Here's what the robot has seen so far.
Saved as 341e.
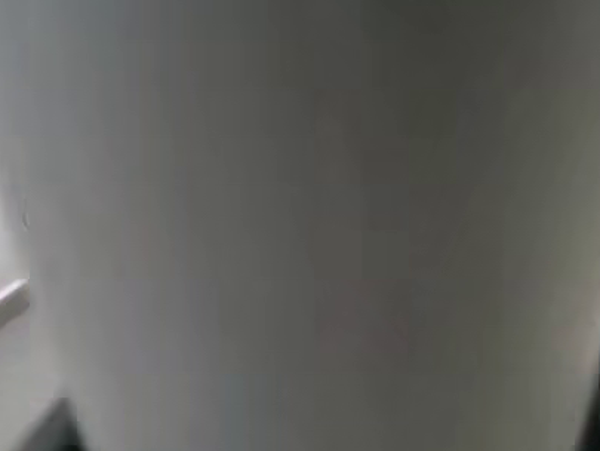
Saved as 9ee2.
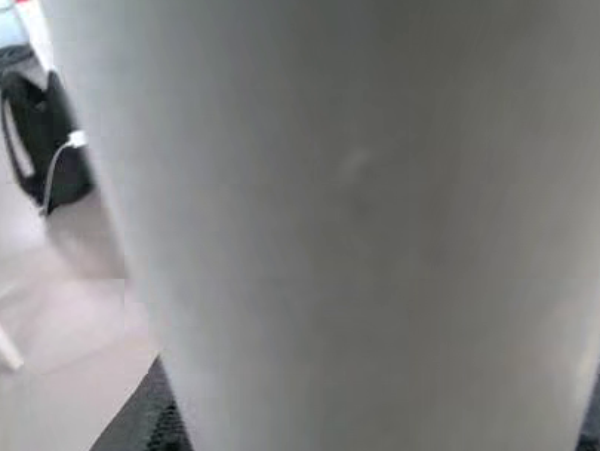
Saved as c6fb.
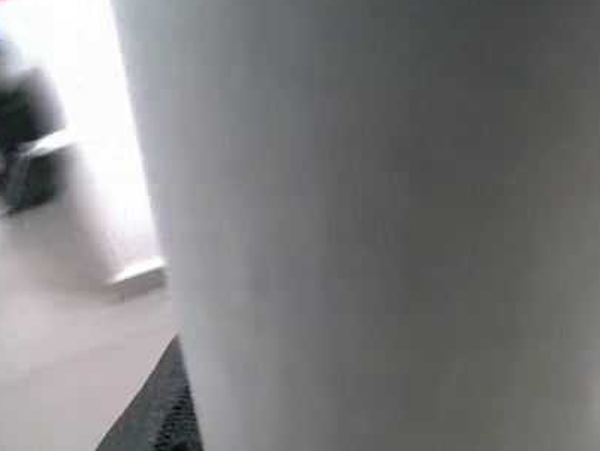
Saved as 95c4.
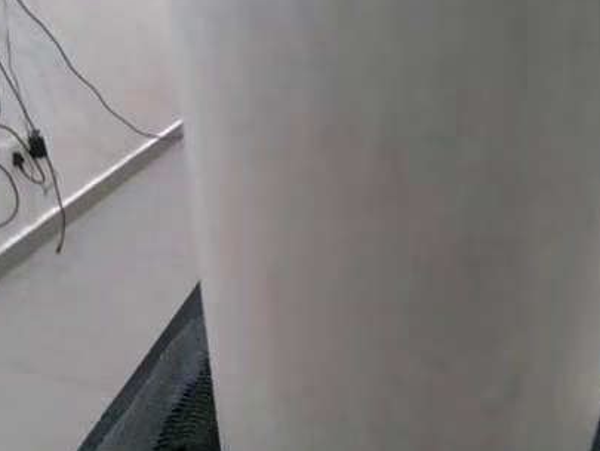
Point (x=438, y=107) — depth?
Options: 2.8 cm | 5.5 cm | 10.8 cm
5.5 cm
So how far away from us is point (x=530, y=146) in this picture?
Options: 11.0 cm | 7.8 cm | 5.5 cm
5.5 cm
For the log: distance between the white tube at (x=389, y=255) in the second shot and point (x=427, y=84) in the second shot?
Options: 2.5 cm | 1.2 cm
1.2 cm
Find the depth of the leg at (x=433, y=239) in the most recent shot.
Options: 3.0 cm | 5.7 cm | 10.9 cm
5.7 cm
